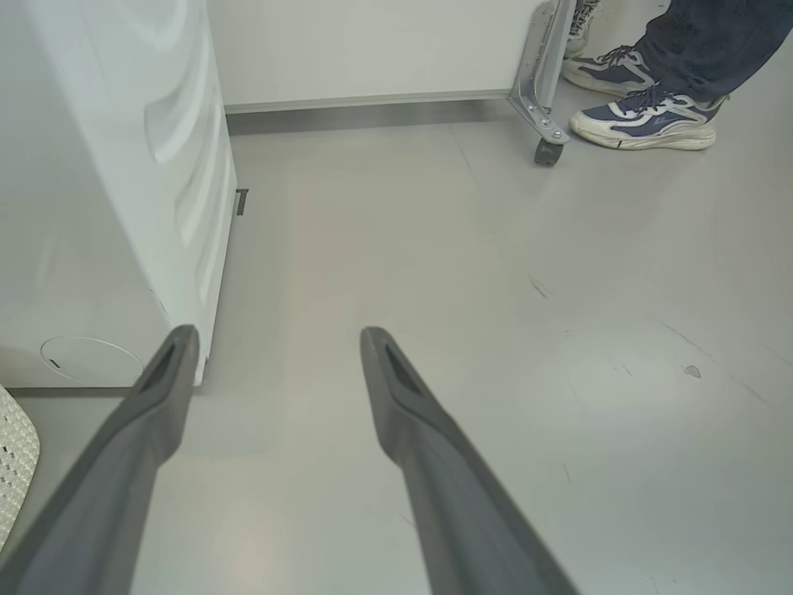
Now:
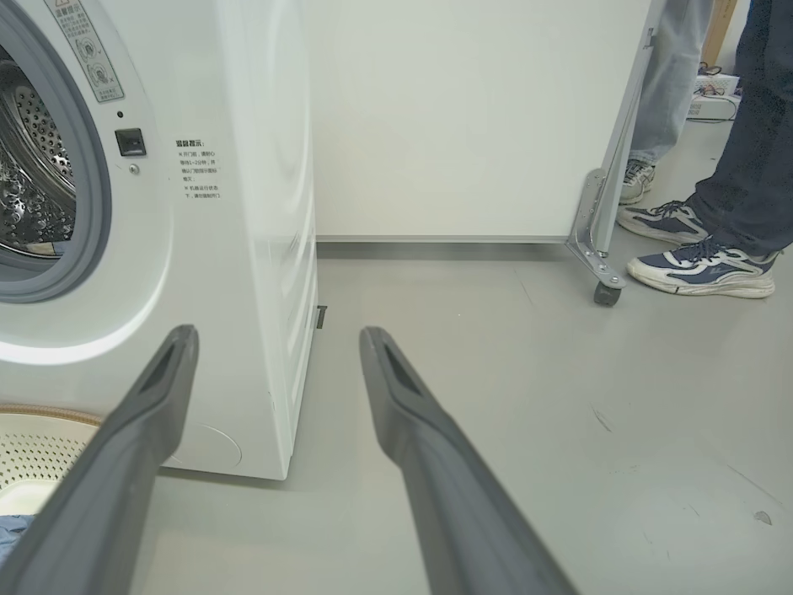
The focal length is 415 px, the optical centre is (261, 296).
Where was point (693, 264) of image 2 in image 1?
[637, 114]
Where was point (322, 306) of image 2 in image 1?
[242, 189]
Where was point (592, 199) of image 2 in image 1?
[539, 41]
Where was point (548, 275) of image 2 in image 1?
[488, 136]
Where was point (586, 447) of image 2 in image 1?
[519, 315]
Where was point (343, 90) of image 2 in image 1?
out of view
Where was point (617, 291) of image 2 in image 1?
[559, 147]
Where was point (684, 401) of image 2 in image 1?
[620, 260]
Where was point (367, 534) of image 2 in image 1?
[291, 431]
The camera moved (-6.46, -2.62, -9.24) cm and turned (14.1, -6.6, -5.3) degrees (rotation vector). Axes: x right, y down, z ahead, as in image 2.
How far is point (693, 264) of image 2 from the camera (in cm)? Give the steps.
In image 1: (637, 114)
Lens distortion: too large to triangulate
Depth ≈ 83.4 cm
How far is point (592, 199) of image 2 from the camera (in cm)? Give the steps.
In image 1: (539, 41)
Lens distortion: too large to triangulate
Depth ≈ 89.2 cm
